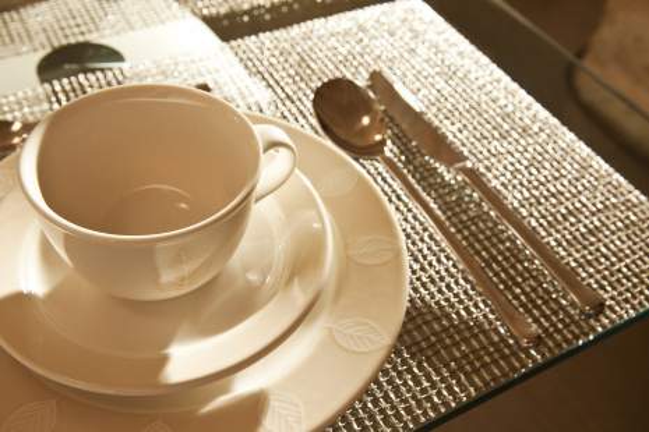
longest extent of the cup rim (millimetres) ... 86
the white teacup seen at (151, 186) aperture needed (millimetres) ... 104
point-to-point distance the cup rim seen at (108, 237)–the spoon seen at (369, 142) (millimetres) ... 178
